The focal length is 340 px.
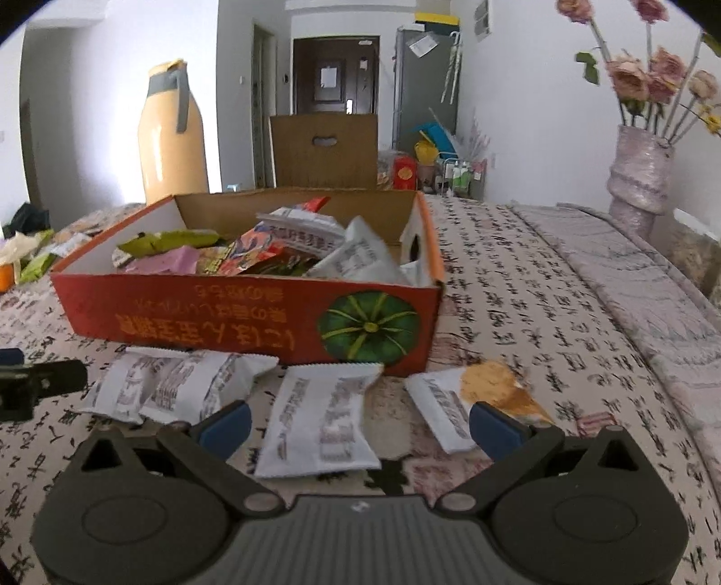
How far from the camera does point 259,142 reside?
10.202 ft

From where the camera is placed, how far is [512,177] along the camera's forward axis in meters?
1.360

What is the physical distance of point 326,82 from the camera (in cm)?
369.3

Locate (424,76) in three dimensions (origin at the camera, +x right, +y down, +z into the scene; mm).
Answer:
(533, -2132, 2255)

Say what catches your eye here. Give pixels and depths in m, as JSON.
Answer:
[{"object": "cracker", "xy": [486, 381], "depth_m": 0.194}]

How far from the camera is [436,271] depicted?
0.185 meters

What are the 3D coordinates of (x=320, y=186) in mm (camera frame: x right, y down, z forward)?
(-150, -493, 1121)

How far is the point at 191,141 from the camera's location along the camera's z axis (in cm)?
49.3

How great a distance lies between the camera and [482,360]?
0.754ft

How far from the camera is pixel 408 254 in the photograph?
313 mm

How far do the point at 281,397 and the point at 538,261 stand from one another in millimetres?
359

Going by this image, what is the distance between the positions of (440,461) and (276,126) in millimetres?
1172

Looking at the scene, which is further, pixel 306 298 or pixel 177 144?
pixel 177 144

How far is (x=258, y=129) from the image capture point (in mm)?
3048

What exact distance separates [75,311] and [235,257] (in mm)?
161

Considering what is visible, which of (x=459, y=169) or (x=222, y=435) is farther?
(x=459, y=169)

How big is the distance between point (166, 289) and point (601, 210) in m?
0.985

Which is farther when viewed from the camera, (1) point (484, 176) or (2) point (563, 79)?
(1) point (484, 176)
